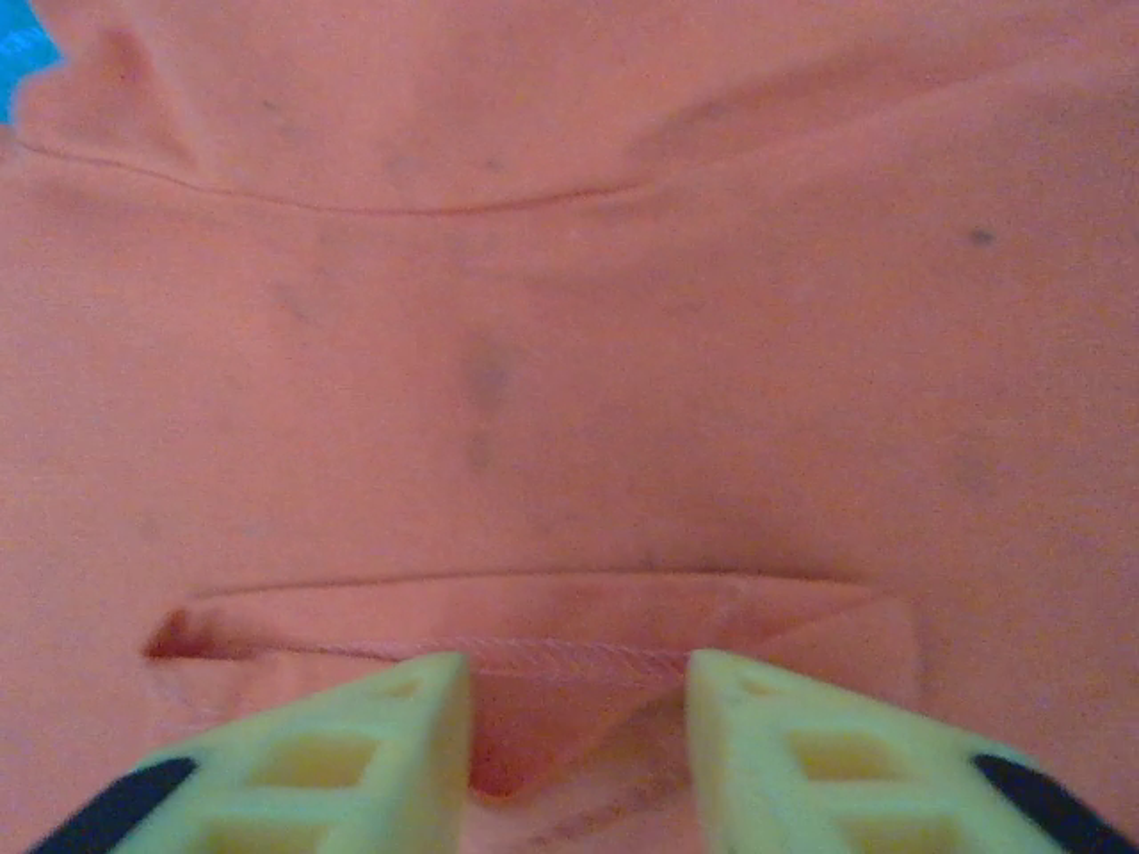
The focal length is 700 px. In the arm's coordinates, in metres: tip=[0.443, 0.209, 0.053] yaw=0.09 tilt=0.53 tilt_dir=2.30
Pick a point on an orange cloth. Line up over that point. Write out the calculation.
Orange cloth: pixel (575, 342)
Going straight down, the gripper lands at: (636, 614)
Error right in the picture ≈ -0.011 m
Error up in the picture ≈ 0.048 m
Picture right, in the arm's axes = (cos(yaw), sin(yaw)) = (cos(0.09), sin(0.09)) = (0.996, 0.090)
Picture up, in the arm's axes = (-sin(yaw), cos(yaw)) = (-0.090, 0.996)
Move = error right * picture right + error up * picture up = -0.011 * (0.996, 0.090) + 0.048 * (-0.090, 0.996) = (-0.015, 0.047) m
Target = tip + move = (0.443, 0.209) + (-0.015, 0.047) = (0.428, 0.256) m
Length of the move = sqrt((-0.015)^2 + 0.047^2) = 0.049 m
Already lined up (within 0.02 m)? 0.049 >= 0.02, so no
